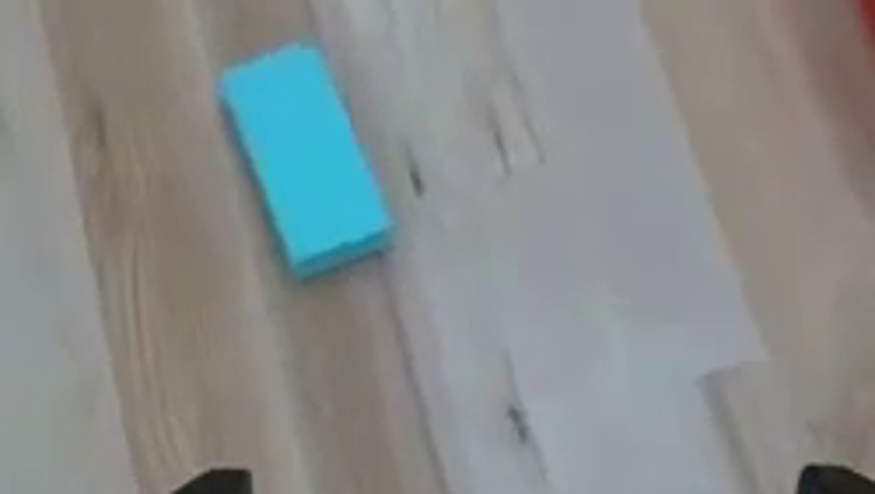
<question>Report the longest visible dimension of the blue bar. A rough figure will do.</question>
<answer>Roughly 6 cm.</answer>
<question>Is the blue bar more than 7 cm in width?</question>
<answer>No.</answer>
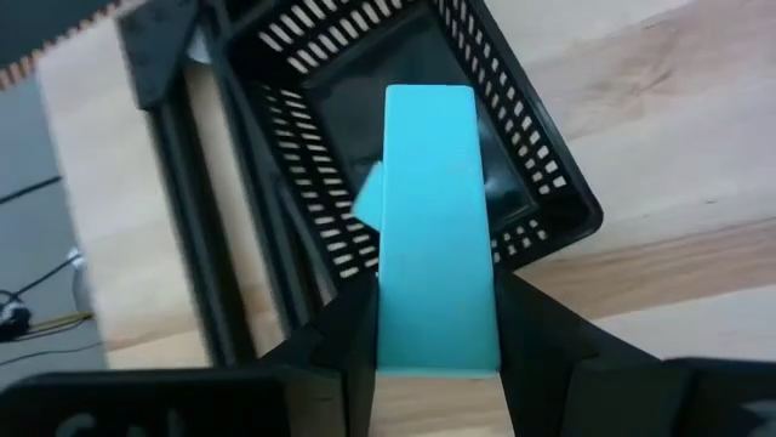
<question>Is the light blue bar more than 5.8 cm in width?</question>
<answer>No.</answer>
